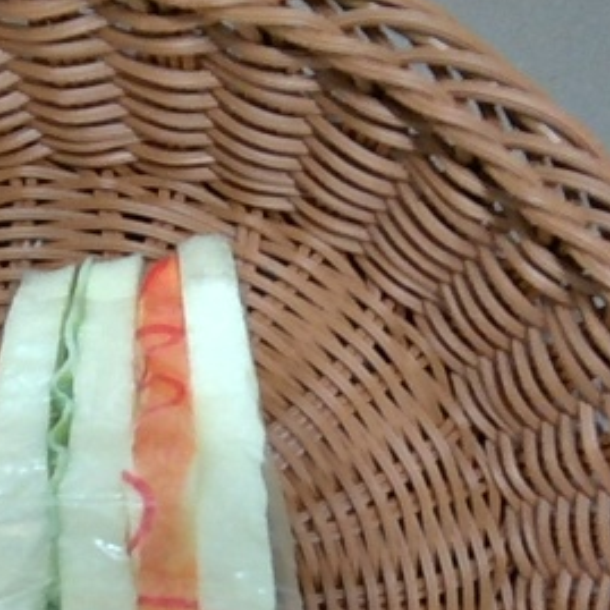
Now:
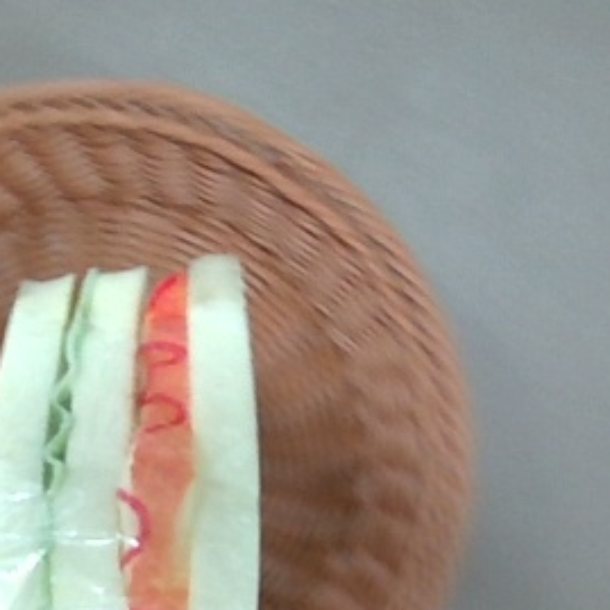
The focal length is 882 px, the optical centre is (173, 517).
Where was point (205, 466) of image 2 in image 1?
moved
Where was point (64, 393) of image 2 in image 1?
moved
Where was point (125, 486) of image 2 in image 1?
moved
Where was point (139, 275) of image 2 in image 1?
moved
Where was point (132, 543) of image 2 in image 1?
moved
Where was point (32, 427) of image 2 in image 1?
moved
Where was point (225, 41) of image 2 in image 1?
out of view
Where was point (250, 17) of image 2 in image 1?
out of view
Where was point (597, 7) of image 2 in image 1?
out of view
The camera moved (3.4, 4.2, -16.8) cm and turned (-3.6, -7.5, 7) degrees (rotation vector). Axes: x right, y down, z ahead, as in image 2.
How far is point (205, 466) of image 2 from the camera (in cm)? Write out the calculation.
Match in image 1: it moved, so can't triangulate
Depth ≈ 15.5 cm
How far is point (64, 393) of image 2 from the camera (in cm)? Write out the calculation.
Match in image 1: it moved, so can't triangulate
Depth ≈ 16.7 cm
